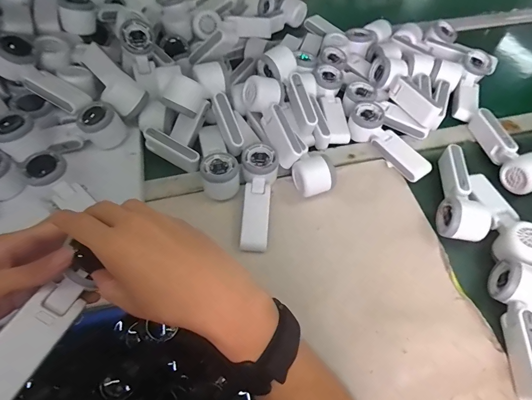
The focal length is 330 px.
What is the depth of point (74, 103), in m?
0.504
